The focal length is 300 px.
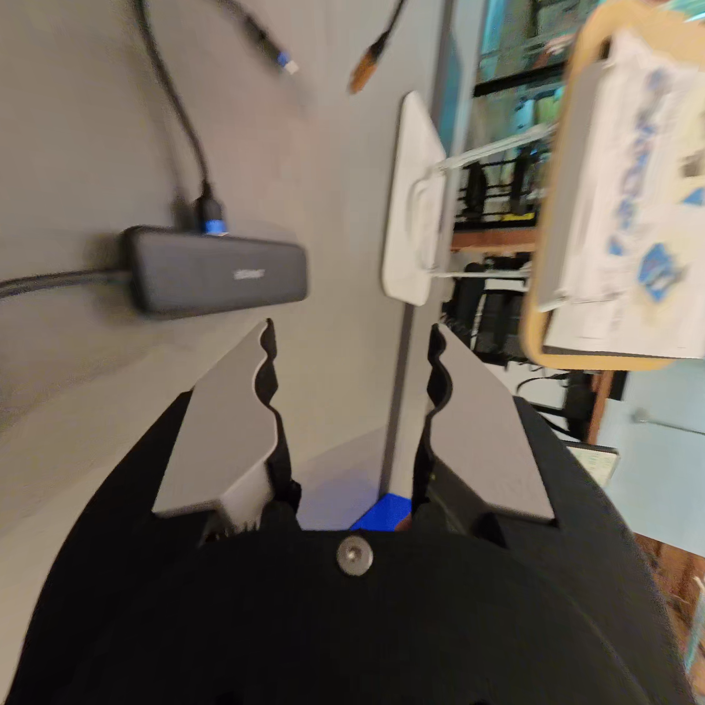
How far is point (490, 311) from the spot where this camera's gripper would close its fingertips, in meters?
2.08

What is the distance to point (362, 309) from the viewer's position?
12.65 inches

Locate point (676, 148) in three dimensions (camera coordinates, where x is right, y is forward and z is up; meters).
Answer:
(0.330, 0.301, 0.207)

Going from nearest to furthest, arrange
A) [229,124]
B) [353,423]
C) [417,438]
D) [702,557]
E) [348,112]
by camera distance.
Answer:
[229,124]
[348,112]
[353,423]
[417,438]
[702,557]

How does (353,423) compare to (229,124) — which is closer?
(229,124)

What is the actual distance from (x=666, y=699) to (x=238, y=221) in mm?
218

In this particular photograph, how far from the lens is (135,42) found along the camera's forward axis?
0.13 meters

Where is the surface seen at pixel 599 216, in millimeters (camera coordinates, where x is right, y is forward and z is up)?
(241, 289, 133)

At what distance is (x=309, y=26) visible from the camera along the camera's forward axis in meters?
0.20

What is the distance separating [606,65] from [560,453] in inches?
14.04

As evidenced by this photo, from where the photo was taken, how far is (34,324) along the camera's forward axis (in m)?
0.11

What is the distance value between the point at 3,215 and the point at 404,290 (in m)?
0.35

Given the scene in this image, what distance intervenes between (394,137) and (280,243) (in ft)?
0.74

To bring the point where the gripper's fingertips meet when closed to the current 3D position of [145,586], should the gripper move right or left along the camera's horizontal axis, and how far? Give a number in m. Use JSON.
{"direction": "left", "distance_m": 0.035}

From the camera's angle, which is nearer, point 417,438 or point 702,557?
point 417,438

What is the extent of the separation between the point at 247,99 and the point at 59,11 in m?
0.08

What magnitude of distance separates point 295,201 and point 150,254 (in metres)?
0.12

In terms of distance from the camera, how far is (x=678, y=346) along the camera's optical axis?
0.36 meters

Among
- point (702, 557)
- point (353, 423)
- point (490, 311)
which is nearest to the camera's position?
point (353, 423)

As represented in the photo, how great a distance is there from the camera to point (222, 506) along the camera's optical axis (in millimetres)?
61

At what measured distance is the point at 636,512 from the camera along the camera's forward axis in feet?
11.58

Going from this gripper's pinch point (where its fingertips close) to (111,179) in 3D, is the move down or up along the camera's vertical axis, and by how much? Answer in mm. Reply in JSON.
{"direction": "up", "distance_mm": 59}

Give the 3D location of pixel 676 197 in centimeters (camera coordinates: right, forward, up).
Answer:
(34.3, 31.3, 16.4)

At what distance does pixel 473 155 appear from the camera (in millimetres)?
364

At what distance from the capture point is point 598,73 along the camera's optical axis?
9.87 inches

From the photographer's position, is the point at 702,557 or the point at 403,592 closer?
the point at 403,592

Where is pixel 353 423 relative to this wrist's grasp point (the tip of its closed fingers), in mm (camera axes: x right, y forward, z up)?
(1, 190, -97)
